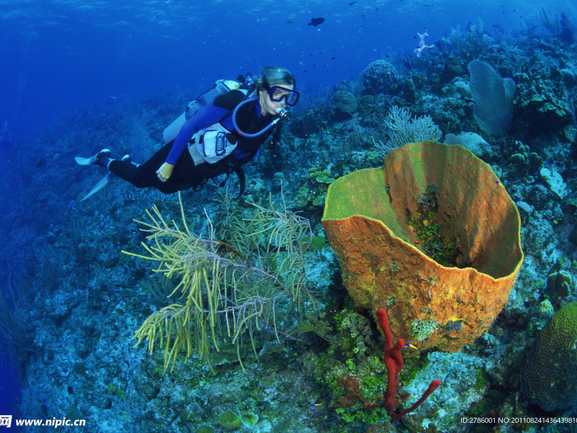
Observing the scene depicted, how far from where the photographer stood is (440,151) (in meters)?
2.71

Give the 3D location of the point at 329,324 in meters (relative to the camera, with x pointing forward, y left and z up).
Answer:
(2.71, -0.41, -1.10)

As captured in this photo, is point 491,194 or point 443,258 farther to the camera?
point 443,258

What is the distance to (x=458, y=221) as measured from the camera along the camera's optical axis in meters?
2.69

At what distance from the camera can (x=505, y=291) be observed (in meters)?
1.96

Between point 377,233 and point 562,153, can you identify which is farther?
point 562,153

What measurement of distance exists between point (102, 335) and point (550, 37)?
841 inches

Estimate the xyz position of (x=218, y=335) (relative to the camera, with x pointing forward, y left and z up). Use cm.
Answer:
(339, 92, -155)

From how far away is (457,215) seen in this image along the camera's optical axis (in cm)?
270

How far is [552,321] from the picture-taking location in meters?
2.15

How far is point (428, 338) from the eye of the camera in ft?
6.92

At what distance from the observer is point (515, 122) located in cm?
467

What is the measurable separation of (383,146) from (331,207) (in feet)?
9.33

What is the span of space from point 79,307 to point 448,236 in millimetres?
6845

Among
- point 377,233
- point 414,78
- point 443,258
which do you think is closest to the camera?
point 377,233

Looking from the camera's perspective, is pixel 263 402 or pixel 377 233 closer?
pixel 377 233

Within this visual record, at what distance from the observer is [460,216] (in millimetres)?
2655

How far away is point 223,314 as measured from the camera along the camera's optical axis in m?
3.34

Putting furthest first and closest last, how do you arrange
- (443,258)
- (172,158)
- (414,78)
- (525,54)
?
(525,54)
(414,78)
(172,158)
(443,258)

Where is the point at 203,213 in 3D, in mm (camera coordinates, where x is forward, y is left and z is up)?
(5668, 1873, 56)

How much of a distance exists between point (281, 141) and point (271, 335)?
5015mm

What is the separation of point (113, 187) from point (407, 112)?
27.0ft

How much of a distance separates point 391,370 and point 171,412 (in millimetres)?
3414
